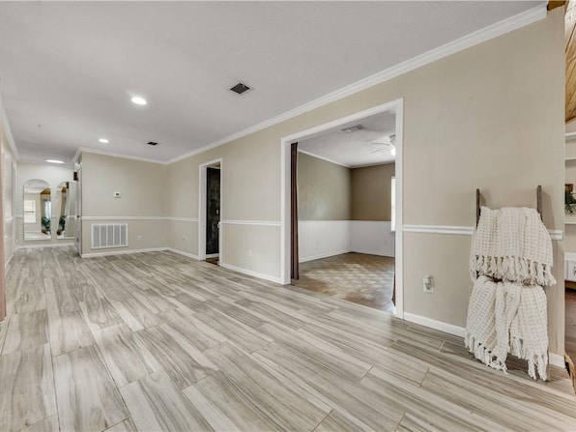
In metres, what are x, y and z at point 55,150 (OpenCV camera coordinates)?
(-5.53, -1.56, 5.42)

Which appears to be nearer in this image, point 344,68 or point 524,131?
point 524,131

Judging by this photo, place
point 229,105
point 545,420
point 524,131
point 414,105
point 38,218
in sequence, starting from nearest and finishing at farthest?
1. point 545,420
2. point 524,131
3. point 414,105
4. point 229,105
5. point 38,218

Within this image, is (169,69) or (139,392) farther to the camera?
(169,69)

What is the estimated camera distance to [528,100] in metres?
1.78

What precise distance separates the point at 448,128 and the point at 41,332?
4007 millimetres

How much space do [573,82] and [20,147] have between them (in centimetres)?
969

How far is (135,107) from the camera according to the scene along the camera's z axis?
3229 millimetres

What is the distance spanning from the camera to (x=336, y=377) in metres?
1.49

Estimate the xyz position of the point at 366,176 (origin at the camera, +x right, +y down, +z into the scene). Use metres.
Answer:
(2.28, -1.15, 6.84)

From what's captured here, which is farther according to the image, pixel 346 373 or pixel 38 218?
pixel 38 218

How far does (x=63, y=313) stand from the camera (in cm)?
237

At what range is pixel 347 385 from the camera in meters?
1.43

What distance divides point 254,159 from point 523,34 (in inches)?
127

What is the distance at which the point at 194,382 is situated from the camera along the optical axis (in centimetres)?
142

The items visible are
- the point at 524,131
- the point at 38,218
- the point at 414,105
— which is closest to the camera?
the point at 524,131

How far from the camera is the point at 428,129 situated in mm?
2223

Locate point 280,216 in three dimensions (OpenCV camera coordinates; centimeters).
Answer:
(-12, 2, 355)

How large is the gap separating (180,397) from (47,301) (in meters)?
2.65

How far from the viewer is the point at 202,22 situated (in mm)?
1801

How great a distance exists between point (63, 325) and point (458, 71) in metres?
4.25

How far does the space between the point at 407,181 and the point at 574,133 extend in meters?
3.35

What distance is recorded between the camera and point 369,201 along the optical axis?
676 cm
